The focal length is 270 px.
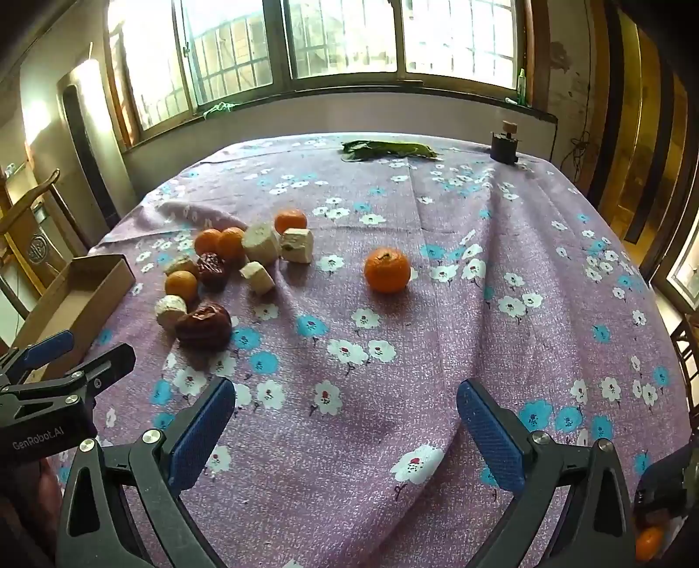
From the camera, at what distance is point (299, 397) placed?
161 millimetres

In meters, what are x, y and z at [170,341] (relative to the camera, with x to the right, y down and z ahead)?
(-0.152, 0.035, 0.196)

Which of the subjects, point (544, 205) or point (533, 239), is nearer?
point (533, 239)

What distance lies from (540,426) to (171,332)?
0.295m

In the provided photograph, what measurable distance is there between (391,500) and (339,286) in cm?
16.5

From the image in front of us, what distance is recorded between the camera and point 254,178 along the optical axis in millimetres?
430

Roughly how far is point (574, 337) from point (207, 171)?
2.346 ft

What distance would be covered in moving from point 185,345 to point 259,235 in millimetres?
119

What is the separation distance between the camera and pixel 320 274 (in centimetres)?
23.6

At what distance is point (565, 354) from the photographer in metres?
0.150

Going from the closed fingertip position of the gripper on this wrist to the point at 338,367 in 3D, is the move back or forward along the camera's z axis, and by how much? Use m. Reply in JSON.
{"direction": "forward", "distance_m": 0.038}

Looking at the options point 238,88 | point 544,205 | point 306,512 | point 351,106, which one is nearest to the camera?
point 306,512

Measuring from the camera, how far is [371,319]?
199 millimetres

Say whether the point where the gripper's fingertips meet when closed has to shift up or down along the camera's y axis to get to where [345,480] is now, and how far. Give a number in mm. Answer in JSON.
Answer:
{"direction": "down", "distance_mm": 60}

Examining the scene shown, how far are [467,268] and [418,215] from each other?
0.121m

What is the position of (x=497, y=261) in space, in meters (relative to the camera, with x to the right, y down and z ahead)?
(0.148, -0.039, 0.231)

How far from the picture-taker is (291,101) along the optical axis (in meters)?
1.030

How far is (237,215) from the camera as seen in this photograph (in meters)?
0.331

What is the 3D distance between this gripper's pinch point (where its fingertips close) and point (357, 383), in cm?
3.6

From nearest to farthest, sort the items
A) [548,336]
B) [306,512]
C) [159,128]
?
[306,512]
[548,336]
[159,128]

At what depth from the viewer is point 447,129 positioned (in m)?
0.982

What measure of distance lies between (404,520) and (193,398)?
0.158 m

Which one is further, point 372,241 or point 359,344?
point 372,241

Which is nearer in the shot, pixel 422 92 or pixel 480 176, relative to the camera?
pixel 480 176

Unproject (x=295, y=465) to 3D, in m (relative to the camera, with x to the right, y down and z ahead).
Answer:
(-0.029, 0.093, 0.130)

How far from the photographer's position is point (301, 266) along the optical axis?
24.6cm

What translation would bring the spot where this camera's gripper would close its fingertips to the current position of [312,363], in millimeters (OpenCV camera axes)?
(-22, 4, 40)
